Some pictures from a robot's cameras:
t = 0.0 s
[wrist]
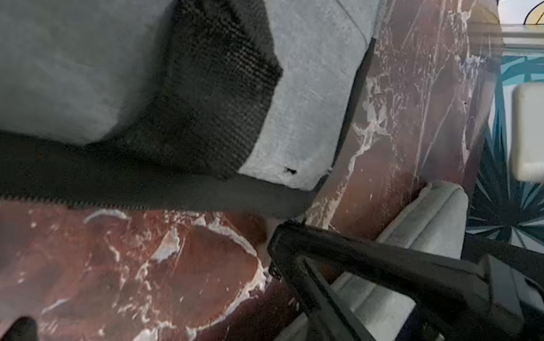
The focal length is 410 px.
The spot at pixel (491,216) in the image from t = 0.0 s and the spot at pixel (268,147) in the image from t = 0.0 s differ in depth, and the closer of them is the spot at pixel (268,147) in the image from t = 0.0 s.
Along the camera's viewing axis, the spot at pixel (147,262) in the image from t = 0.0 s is 14.7 centimeters out.
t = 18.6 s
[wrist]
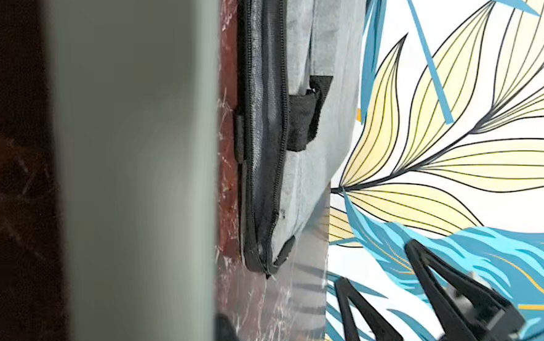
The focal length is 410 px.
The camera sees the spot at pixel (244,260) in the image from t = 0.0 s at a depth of 20.2 centimeters.
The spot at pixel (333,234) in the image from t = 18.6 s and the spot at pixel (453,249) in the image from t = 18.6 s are 17.5 centimeters apart.
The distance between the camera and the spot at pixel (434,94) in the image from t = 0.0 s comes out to 43.1 centimeters.
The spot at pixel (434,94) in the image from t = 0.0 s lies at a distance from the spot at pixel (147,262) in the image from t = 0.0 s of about 35.7 centimeters.
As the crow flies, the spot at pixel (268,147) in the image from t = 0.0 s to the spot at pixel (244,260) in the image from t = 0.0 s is 7.9 centimeters.
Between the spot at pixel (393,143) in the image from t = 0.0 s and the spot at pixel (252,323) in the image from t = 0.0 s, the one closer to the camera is the spot at pixel (252,323) in the image from t = 0.0 s.
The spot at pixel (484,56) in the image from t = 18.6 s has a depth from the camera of 56.9 centimeters.
